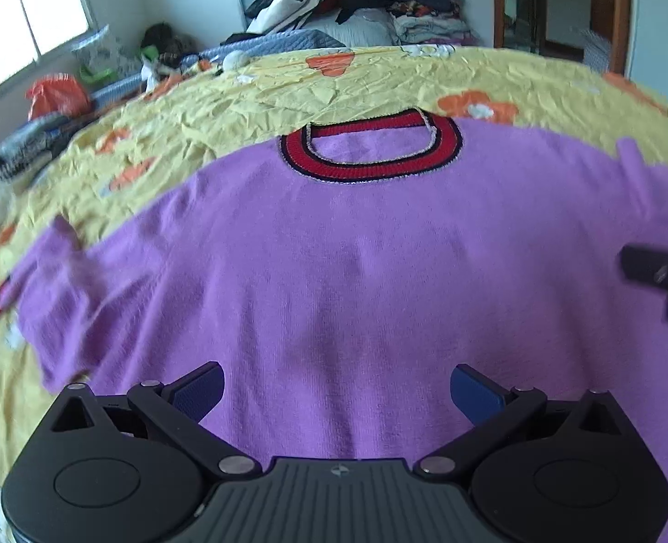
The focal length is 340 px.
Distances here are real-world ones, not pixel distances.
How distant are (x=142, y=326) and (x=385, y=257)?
0.170 m

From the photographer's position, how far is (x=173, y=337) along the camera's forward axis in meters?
0.201

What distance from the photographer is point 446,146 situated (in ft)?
0.939

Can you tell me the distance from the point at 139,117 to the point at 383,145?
50.5 cm

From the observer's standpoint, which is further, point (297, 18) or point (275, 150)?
point (297, 18)

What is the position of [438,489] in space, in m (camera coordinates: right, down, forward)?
(0.019, 0.039, 0.051)

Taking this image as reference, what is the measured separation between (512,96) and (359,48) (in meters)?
0.365

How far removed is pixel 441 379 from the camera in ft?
0.517

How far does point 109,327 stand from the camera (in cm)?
20.8

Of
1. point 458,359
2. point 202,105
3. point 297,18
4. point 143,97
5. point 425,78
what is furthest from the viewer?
point 297,18

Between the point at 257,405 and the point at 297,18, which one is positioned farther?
the point at 297,18

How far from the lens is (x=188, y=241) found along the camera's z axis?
0.258 m

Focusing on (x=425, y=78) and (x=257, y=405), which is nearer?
(x=257, y=405)

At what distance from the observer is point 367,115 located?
1.149 ft

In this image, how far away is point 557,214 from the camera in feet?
0.700

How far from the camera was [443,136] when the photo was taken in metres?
0.298

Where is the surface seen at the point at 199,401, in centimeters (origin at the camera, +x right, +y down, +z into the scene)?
(-4.9, 4.6, 11.0)

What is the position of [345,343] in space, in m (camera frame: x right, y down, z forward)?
(0.006, 0.038, 0.180)

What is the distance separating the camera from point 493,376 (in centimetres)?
15.2

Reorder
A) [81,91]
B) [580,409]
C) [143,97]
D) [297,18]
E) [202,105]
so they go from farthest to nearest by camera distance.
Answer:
[297,18]
[81,91]
[143,97]
[202,105]
[580,409]

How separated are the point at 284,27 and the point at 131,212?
179.4cm

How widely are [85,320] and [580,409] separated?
0.288 m

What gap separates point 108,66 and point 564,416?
2.605 metres
